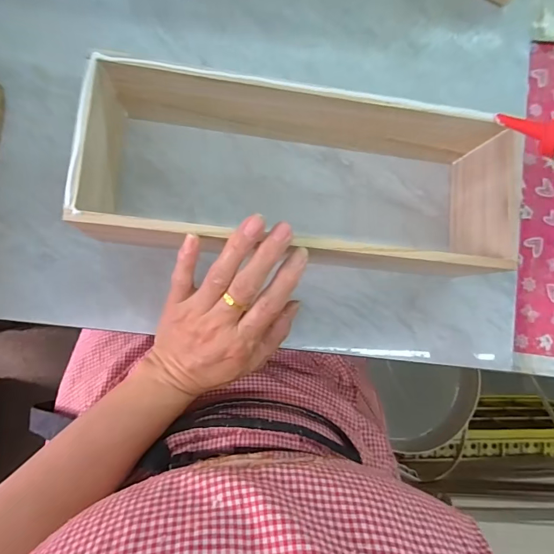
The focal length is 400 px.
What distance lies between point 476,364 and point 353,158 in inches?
9.39

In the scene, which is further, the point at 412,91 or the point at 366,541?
the point at 412,91

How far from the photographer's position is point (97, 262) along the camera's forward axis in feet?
1.180

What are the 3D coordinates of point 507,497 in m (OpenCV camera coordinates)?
(0.338, 0.324, 0.588)

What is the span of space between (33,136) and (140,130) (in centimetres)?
9.1

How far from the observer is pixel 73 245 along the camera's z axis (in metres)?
0.359

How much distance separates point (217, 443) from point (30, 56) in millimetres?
385

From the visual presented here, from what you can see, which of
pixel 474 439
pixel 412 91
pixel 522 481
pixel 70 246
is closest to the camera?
pixel 70 246

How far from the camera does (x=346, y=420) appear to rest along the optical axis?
0.403 metres

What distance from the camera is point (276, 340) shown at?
0.343 meters

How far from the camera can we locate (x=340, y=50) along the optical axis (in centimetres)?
40.0

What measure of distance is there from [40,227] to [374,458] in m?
0.372

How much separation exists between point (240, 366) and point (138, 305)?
0.379 feet

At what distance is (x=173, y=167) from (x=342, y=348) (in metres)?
0.234

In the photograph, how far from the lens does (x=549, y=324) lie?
421mm

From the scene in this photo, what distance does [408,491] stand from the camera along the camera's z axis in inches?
9.17

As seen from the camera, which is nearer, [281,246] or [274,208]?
[281,246]

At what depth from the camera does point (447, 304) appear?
0.397 meters

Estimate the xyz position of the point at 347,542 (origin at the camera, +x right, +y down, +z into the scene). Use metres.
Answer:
(0.034, 0.128, 0.192)

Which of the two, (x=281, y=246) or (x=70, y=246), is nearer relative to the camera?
(x=281, y=246)

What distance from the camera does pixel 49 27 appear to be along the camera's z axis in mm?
371

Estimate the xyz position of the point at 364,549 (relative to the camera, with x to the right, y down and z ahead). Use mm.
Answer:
(42, 130, 191)

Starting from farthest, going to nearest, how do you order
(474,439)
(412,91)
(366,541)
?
(474,439), (412,91), (366,541)
